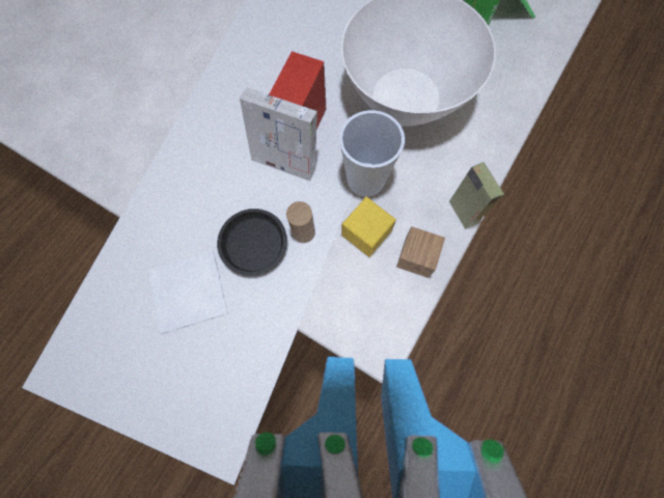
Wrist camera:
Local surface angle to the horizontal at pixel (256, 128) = 79 degrees
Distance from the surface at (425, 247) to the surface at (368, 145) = 5.5 inches
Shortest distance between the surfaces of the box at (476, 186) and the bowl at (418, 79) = 2.7 inches
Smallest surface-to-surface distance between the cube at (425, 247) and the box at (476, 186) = 1.7 inches
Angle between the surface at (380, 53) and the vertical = 30 degrees
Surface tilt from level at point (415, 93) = 0 degrees
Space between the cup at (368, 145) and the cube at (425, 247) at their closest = 2.4 inches
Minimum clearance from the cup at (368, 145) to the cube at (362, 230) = 0.5 inches
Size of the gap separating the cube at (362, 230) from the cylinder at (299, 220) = 1.2 inches
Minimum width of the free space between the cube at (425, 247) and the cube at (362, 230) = 0.7 inches
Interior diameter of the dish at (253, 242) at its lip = 2.9 inches
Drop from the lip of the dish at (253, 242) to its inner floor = 0.4 inches
